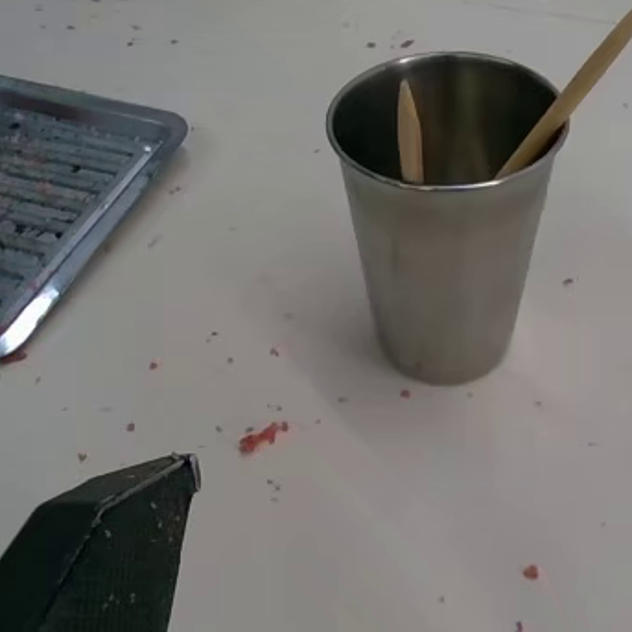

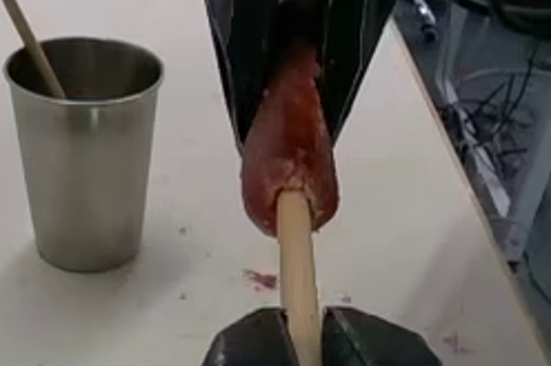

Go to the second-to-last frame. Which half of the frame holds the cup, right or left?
right
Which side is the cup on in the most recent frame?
left
